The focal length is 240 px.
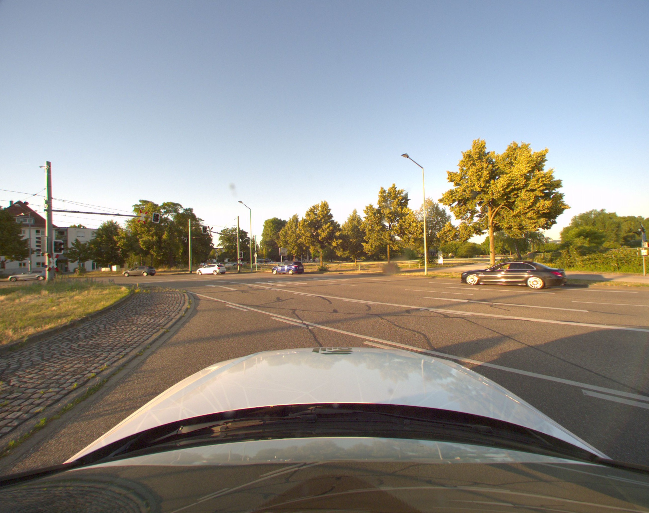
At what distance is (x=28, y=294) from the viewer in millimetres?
10913

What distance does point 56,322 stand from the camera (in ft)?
18.4

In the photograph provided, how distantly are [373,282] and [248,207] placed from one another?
2622 cm

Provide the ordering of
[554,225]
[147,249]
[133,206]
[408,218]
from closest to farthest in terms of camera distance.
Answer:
[554,225], [408,218], [147,249], [133,206]

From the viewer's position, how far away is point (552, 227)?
58.9 feet

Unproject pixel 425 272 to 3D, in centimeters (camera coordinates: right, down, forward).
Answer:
(989, 176, 2489)

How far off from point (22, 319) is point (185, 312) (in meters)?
3.50

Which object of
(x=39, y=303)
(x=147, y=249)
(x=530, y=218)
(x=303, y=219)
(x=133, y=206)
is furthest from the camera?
(x=133, y=206)

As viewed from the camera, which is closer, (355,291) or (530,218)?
(355,291)

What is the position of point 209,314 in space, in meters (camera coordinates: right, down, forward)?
(-3.45, 1.71, 7.00)

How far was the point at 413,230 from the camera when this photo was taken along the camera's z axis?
24789 mm

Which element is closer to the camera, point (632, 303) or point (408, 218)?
point (632, 303)

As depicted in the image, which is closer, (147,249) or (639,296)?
(639,296)

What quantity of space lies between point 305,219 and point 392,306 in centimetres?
2597

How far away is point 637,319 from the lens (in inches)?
232

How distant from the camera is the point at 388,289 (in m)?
12.4

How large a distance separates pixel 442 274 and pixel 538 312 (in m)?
15.6

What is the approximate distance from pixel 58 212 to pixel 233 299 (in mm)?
18165

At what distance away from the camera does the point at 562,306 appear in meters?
7.68

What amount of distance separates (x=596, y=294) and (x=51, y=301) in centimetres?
2109

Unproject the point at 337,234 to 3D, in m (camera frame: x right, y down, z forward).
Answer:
(1.13, -2.55, 31.09)

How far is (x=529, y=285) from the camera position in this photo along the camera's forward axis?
483 inches

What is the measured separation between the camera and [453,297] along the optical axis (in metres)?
9.57
